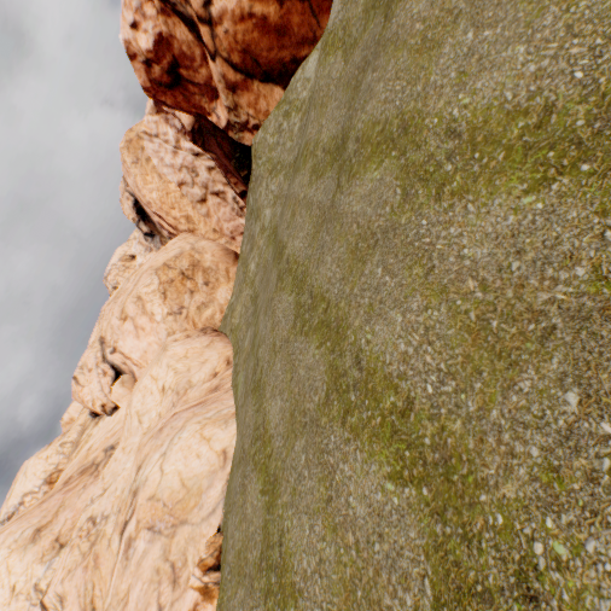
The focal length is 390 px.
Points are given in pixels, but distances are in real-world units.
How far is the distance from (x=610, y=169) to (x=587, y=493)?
7.36 feet

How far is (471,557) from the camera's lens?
3.01 metres

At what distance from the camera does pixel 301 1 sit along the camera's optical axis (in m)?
17.3

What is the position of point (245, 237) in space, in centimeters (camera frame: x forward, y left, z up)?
(2812, 439, 503)

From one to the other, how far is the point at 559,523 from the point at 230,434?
11.7 meters

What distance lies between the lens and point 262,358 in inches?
432

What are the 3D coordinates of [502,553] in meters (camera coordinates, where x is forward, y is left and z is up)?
(2.78, -1.39, -1.75)

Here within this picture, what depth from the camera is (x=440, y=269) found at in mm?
4154

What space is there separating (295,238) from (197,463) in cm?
813

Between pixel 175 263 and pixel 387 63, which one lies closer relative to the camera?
pixel 387 63

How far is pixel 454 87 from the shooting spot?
4.78m

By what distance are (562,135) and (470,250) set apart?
1.22m

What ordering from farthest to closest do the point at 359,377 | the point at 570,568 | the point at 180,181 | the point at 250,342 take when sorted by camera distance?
the point at 180,181 → the point at 250,342 → the point at 359,377 → the point at 570,568

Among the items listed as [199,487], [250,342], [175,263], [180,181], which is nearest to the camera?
[199,487]

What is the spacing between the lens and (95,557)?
14.5 m

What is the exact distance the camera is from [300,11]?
17.7m

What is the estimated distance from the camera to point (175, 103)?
28.4m

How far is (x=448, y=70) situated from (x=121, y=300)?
3548 cm

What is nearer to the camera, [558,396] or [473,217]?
[558,396]

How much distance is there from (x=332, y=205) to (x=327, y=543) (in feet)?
19.6

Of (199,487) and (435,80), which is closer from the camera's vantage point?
(435,80)

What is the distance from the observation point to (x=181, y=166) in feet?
198

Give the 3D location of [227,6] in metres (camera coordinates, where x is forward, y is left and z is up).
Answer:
(18.73, 3.87, 14.84)
